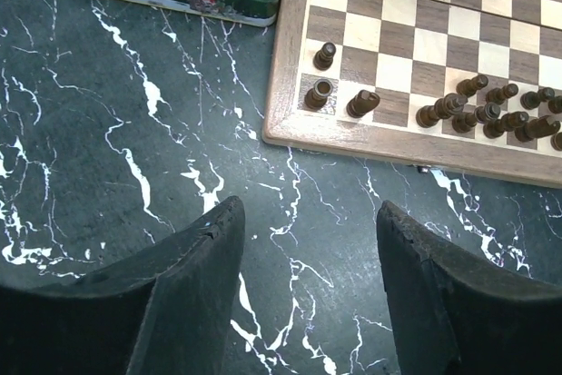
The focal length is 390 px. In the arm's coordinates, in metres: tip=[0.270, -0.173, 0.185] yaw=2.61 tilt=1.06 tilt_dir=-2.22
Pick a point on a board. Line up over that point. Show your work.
Board: at (417, 43)
Where the gripper would land: (268, 218)
Gap right in the image ≈ 0.119 m
Gap up in the image ≈ 0.148 m
Image right, in the arm's axes = (cos(yaw), sin(yaw)) = (cos(2.61), sin(2.61)) = (-0.862, 0.507)
Image up, in the arm's axes = (-sin(yaw), cos(yaw)) = (-0.507, -0.862)
Move = gap right × image right + gap up × image up = 0.119 × (-0.862, 0.507) + 0.148 × (-0.507, -0.862) = (-0.178, -0.067) m
Target = tip + move = (0.270, -0.173) + (-0.178, -0.067) = (0.092, -0.240) m
Length of the move = √((-0.178)² + (-0.067)²) = 0.190 m
Lined up before the move (within 0.02 m)? 0.190 ≥ 0.02, so no
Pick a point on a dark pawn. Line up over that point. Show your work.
Dark pawn: at (532, 98)
Where the gripper would land: (268, 218)
Gap right in the image ≈ 0.222 m
Gap up in the image ≈ 0.104 m
Image right, in the arm's axes = (cos(yaw), sin(yaw)) = (cos(2.61), sin(2.61)) = (-0.862, 0.507)
Image up, in the arm's axes = (-sin(yaw), cos(yaw)) = (-0.507, -0.862)
Move = gap right × image right + gap up × image up = 0.222 × (-0.862, 0.507) + 0.104 × (-0.507, -0.862) = (-0.244, 0.023) m
Target = tip + move = (0.270, -0.173) + (-0.244, 0.023) = (0.026, -0.150) m
Length of the move = √((-0.244)² + 0.023²) = 0.245 m
Lined up before the move (within 0.02 m)? 0.245 ≥ 0.02, so no
